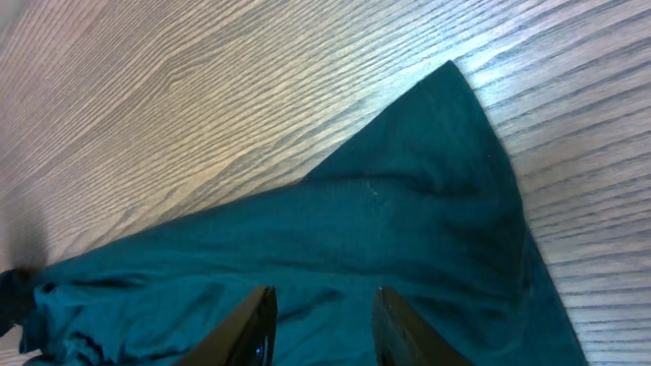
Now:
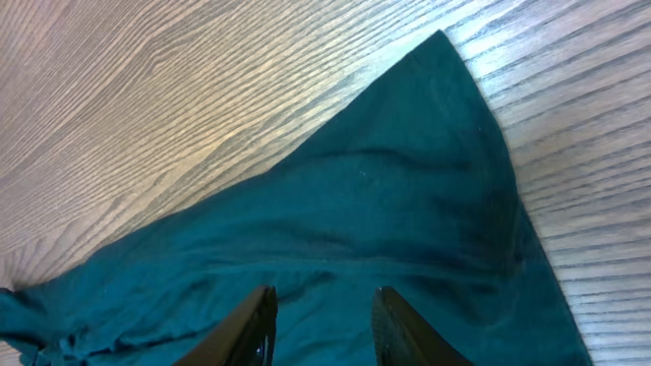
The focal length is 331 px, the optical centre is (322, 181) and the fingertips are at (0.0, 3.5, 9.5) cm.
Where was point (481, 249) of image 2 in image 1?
[488, 274]
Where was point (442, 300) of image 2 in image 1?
[451, 324]
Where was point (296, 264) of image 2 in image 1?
[303, 278]
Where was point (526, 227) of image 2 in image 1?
[533, 253]
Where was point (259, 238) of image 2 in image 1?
[267, 248]
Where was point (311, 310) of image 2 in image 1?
[317, 328]
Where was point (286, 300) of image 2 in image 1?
[292, 318]
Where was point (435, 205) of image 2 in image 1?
[446, 230]
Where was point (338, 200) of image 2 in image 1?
[347, 221]
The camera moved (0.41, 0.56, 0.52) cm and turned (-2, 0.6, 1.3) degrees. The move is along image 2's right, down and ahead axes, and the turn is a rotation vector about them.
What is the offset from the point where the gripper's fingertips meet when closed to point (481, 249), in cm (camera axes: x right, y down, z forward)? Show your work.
In image 1: (488, 274)
Lens distortion: small
Without the rotation = (488, 274) rotated by (2, -0.6, -1.3) degrees = (484, 258)
Disparity in y = 258 - 249 = 9 px, too small to triangulate
Depth by eye ≈ 18.6 cm
Right of the camera = (x - centre x) × depth / focal length = (481 - 322) × 18.6 / 331 = 8.9 cm
Down from the camera = (y - centre y) × depth / focal length = (249 - 181) × 18.6 / 331 = 3.8 cm
From the fingertips = (right, down, depth) - fingertips = (8.9, 3.8, 18.6) - (0.0, 3.5, 9.5) = (8.9, 0.3, 9.1) cm
Is that point where the fingertips would close? no
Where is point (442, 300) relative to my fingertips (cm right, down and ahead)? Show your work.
In image 1: (451, 324)
Lens distortion: small
Without the rotation = (451, 324) rotated by (2, -0.6, -1.3) degrees = (448, 307)
Disparity in y = 307 - 300 = 7 px, too small to triangulate
Depth by eye ≈ 19.8 cm
Right of the camera = (x - centre x) × depth / focal length = (442 - 322) × 19.8 / 331 = 7.2 cm
Down from the camera = (y - centre y) × depth / focal length = (300 - 181) × 19.8 / 331 = 7.1 cm
From the fingertips = (right, down, depth) - fingertips = (7.2, 7.1, 19.8) - (0.0, 3.5, 9.5) = (7.2, 3.6, 10.3) cm
Is that point where the fingertips would close? no
